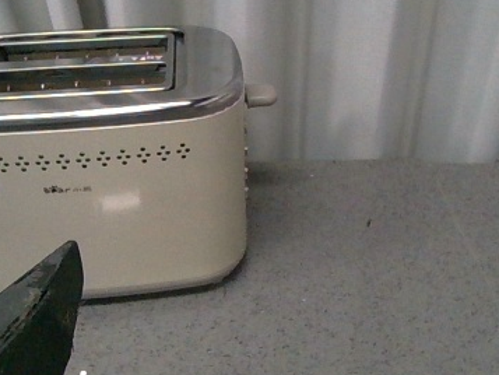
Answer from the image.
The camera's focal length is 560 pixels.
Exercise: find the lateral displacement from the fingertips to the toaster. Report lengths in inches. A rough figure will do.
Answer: 5in to the left
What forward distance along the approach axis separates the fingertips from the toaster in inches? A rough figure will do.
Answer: 9in
